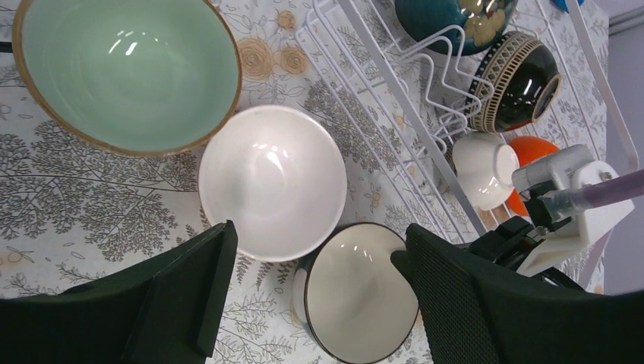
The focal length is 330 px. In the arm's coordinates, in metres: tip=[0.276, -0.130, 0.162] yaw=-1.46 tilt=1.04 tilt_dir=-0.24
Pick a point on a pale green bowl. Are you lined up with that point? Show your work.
Pale green bowl: at (128, 62)
Where the gripper would land if lowered vertically: (231, 218)
Error right in the picture ≈ -0.081 m
Error up in the picture ≈ 0.114 m
Picture right, in the arm's axes = (cos(yaw), sin(yaw)) = (cos(-1.46), sin(-1.46)) = (0.111, -0.994)
Picture up, in the arm's axes = (-sin(yaw), cos(yaw)) = (0.994, 0.111)
Move = error right * picture right + error up * picture up = -0.081 * (0.111, -0.994) + 0.114 * (0.994, 0.111) = (0.104, 0.093) m
New position = tip + move = (0.276, -0.130) + (0.104, 0.093) = (0.380, -0.037) m
Length of the move = sqrt(0.104^2 + 0.093^2) = 0.140 m
Lined up (within 0.02 m)? 0.140 >= 0.02, so no
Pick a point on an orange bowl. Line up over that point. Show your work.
Orange bowl: at (531, 147)
Where the gripper would land if lowered vertically: (231, 218)
Error right in the picture ≈ 0.368 m
Error up in the picture ≈ 0.087 m
Picture right, in the arm's axes = (cos(yaw), sin(yaw)) = (cos(-1.46), sin(-1.46)) = (0.111, -0.994)
Picture up, in the arm's axes = (-sin(yaw), cos(yaw)) = (0.994, 0.111)
Move = error right * picture right + error up * picture up = 0.368 * (0.111, -0.994) + 0.087 * (0.994, 0.111) = (0.127, -0.356) m
New position = tip + move = (0.276, -0.130) + (0.127, -0.356) = (0.403, -0.486) m
Length of the move = sqrt(0.127^2 + (-0.356)^2) = 0.378 m
Lined up before the move (within 0.02 m)? 0.378 >= 0.02, so no
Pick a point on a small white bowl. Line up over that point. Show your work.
Small white bowl: at (484, 157)
Where the gripper would land if lowered vertically: (231, 218)
Error right in the picture ≈ 0.263 m
Error up in the picture ≈ 0.065 m
Picture right, in the arm's axes = (cos(yaw), sin(yaw)) = (cos(-1.46), sin(-1.46)) = (0.111, -0.994)
Picture up, in the arm's axes = (-sin(yaw), cos(yaw)) = (0.994, 0.111)
Move = error right * picture right + error up * picture up = 0.263 * (0.111, -0.994) + 0.065 * (0.994, 0.111) = (0.094, -0.254) m
New position = tip + move = (0.276, -0.130) + (0.094, -0.254) = (0.370, -0.384) m
Length of the move = sqrt(0.094^2 + (-0.254)^2) = 0.271 m
Lined up before the move (within 0.02 m)? 0.271 >= 0.02, so no
